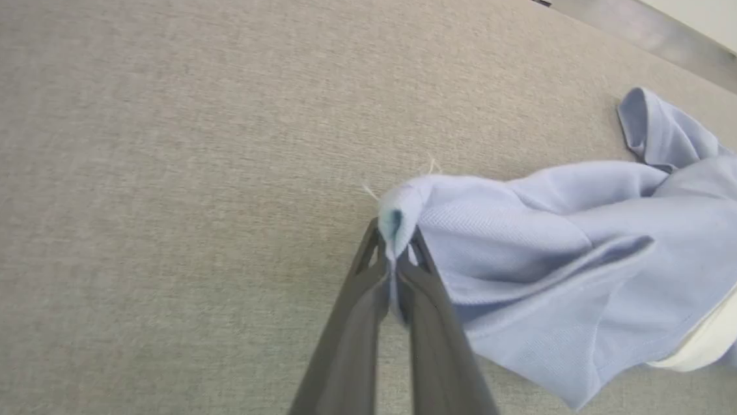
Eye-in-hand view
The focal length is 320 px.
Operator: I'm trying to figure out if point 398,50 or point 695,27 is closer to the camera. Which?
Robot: Point 398,50.
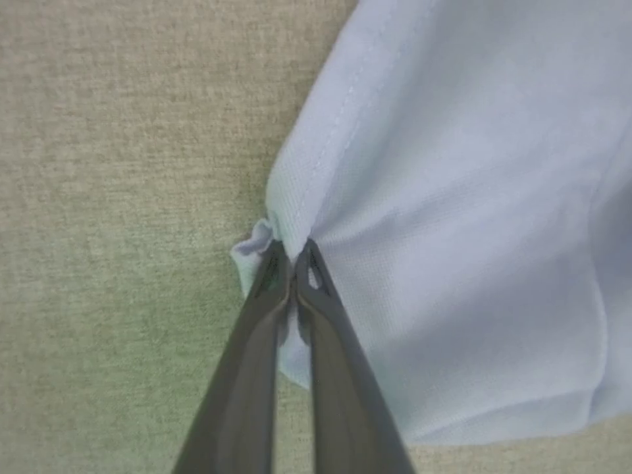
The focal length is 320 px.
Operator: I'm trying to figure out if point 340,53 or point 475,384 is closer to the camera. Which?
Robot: Point 340,53.
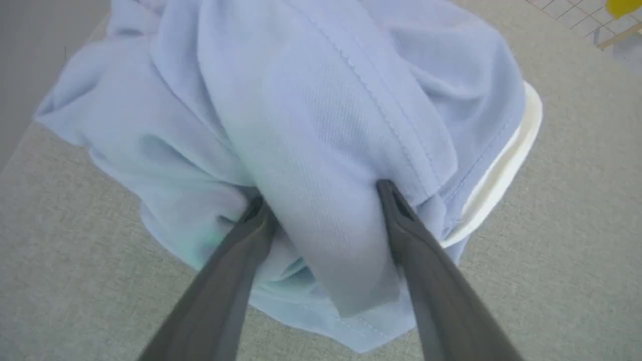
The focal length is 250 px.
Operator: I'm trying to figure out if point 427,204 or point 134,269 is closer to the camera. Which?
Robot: Point 427,204.
